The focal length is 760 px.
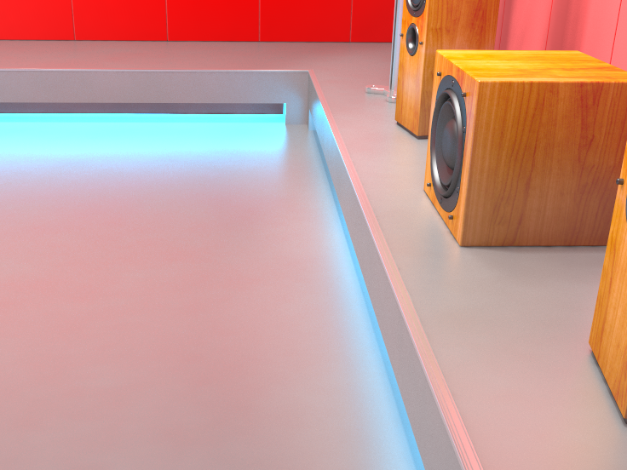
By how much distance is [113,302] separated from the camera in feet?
6.15

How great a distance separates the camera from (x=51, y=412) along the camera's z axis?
1.46m

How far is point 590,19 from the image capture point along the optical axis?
2372mm

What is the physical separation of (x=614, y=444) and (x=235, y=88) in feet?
8.63

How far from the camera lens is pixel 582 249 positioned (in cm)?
165

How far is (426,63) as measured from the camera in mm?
2302

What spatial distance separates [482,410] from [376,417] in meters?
0.41

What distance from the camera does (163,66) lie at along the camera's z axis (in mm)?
3393

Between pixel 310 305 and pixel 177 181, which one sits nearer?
pixel 310 305

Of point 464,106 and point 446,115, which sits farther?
point 446,115

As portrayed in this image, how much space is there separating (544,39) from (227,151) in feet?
4.19

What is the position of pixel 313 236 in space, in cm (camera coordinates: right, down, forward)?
(0, 0, 230)

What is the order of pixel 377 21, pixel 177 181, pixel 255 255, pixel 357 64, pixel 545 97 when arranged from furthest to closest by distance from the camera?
pixel 377 21 → pixel 357 64 → pixel 177 181 → pixel 255 255 → pixel 545 97

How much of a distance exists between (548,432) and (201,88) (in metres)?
2.62

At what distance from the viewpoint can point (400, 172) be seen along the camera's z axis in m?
2.09

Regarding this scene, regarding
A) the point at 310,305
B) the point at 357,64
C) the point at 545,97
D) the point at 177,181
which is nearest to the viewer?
the point at 545,97

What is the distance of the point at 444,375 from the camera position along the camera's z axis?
1190mm

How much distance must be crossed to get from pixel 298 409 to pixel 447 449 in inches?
19.1

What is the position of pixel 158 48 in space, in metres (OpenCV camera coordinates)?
(-0.79, -0.96, 3.82)

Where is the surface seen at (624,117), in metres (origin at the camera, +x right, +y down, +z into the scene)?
(0.63, -0.24, 1.55)

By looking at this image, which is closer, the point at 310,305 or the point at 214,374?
the point at 214,374

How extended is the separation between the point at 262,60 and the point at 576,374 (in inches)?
105

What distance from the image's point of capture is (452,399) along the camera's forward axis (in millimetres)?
1126
